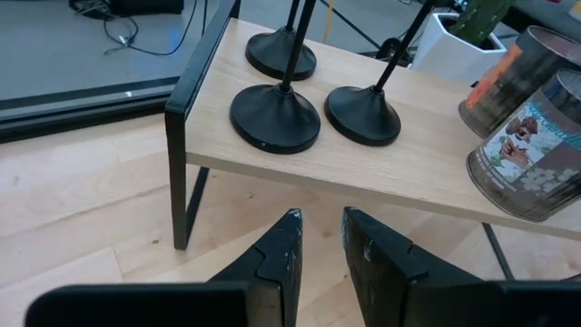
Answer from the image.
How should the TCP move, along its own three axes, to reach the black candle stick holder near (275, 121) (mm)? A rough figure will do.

22 millimetres left, 15 millimetres up, 105 millimetres forward.

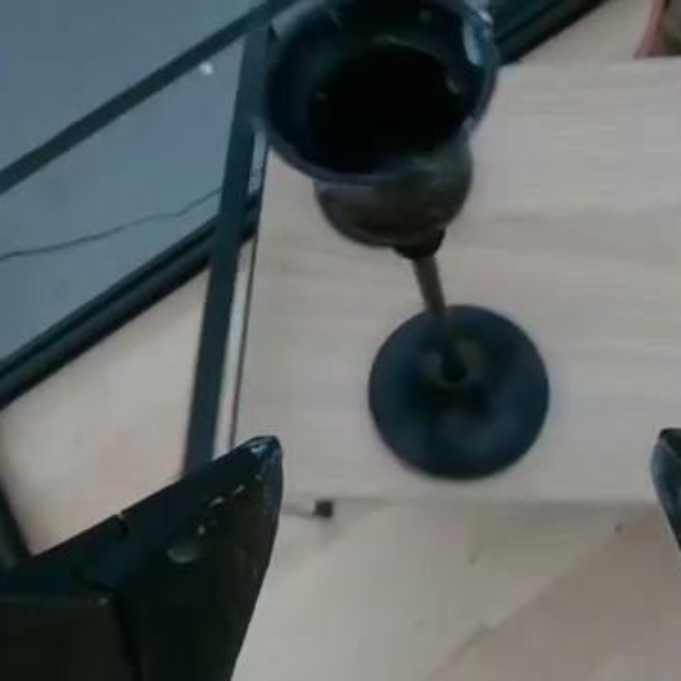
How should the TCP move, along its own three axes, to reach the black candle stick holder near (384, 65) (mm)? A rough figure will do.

14 millimetres left, 64 millimetres up, 4 millimetres forward.

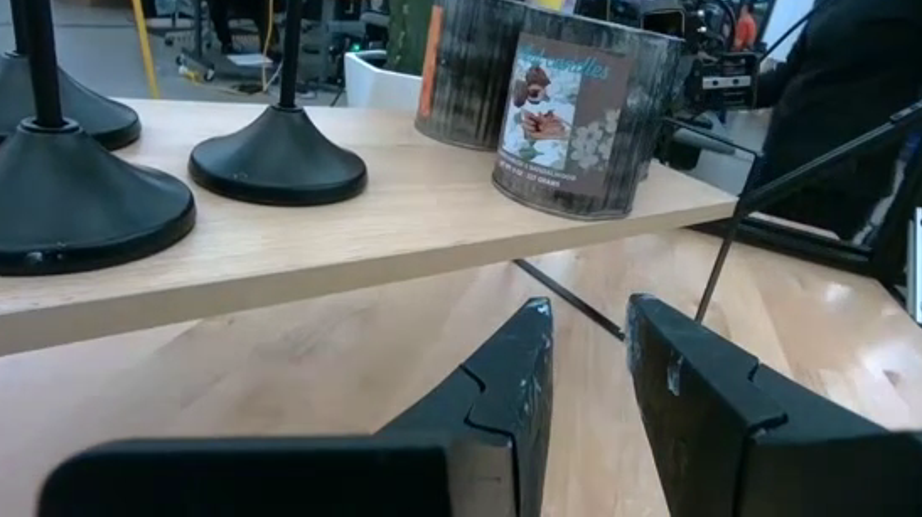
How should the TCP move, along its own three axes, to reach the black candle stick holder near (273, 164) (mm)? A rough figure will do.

113 millimetres left, 3 millimetres up, 110 millimetres forward.

